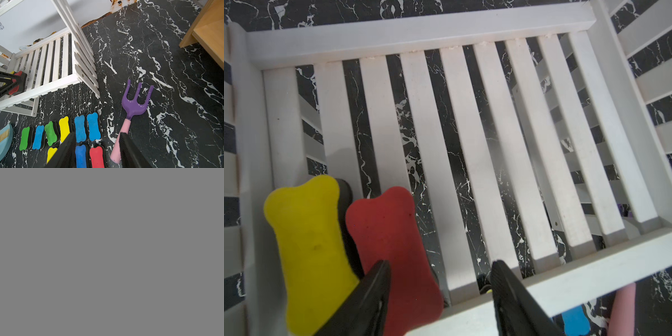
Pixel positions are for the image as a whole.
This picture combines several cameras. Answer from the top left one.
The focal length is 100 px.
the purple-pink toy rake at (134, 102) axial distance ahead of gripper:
17.5 cm.
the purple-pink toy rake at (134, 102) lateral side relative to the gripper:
Right.
